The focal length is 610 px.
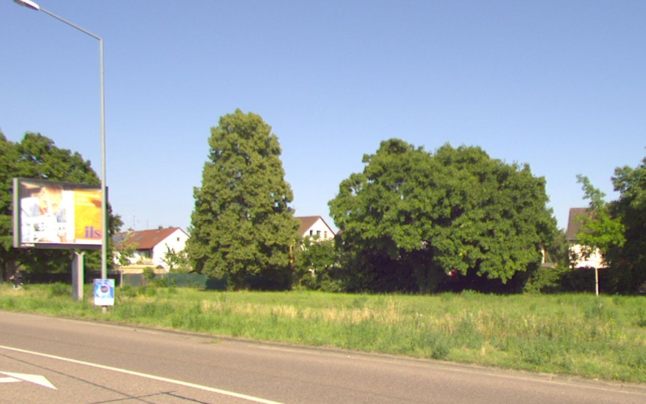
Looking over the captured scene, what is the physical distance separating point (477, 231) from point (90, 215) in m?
21.6

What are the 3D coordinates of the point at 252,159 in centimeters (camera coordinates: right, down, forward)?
(-560, -329, 5100)

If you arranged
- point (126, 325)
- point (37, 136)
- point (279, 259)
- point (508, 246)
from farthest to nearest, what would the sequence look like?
point (37, 136), point (279, 259), point (508, 246), point (126, 325)

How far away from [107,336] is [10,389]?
837 centimetres

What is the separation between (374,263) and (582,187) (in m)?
21.9

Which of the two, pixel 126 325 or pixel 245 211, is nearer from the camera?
pixel 126 325

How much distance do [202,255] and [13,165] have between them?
22.1 metres

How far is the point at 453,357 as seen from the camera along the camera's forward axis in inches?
397

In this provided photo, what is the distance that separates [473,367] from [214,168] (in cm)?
4464

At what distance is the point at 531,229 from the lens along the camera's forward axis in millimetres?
37563

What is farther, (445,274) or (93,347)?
(445,274)

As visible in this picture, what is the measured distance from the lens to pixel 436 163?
38.2 metres

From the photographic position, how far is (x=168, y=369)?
32.6 feet

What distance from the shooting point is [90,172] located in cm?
6571

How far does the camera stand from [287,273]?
5423 cm

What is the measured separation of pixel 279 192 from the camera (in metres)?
51.6

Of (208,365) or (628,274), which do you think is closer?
(208,365)

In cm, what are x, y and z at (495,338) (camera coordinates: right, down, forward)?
(376, 287, 1272)

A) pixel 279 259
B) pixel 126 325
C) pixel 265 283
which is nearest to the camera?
pixel 126 325

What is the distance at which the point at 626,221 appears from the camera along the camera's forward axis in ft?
124

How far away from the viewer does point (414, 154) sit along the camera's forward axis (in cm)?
4097

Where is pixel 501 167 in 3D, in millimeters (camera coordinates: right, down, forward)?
(11715, -2203, 39307)

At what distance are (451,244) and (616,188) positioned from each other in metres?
10.3
